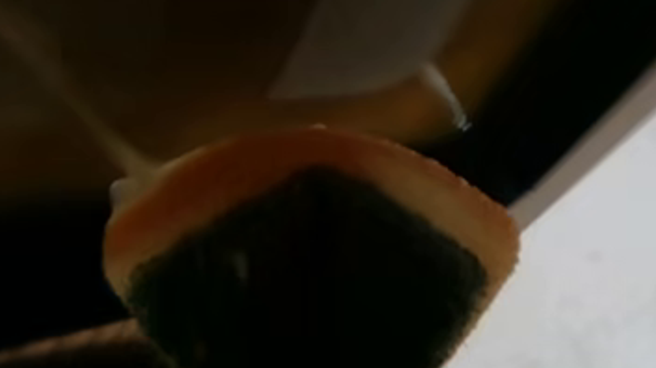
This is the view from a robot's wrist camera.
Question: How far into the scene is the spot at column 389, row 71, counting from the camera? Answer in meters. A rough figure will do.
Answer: Its depth is about 0.20 meters.

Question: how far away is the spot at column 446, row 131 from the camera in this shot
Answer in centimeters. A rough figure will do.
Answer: The camera is 25 centimeters from the spot at column 446, row 131.

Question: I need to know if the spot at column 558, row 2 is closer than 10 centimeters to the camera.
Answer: no

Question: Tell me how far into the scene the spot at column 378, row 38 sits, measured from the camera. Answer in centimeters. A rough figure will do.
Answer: That's 18 centimeters.

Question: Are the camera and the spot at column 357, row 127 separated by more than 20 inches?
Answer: no

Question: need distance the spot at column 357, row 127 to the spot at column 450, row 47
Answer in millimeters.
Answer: About 43 millimeters apart.

